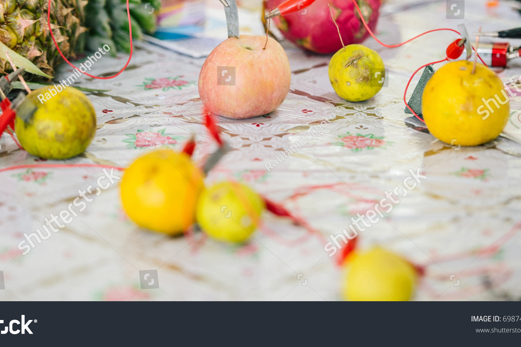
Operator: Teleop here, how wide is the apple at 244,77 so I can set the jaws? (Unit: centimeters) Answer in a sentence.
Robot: The span of the apple at 244,77 from edge to edge is 7.1cm.
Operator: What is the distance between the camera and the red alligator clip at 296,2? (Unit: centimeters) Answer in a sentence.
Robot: In this image, the depth of the red alligator clip at 296,2 is roughly 70.9cm.
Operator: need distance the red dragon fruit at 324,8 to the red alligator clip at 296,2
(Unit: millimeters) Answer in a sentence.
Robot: The actual distance between the red dragon fruit at 324,8 and the red alligator clip at 296,2 is close to 77mm.
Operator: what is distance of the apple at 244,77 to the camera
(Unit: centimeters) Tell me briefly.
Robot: The depth of the apple at 244,77 is 66.8cm.
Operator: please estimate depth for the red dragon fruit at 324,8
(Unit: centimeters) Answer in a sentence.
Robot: The camera is separated from the red dragon fruit at 324,8 by 78.0cm.
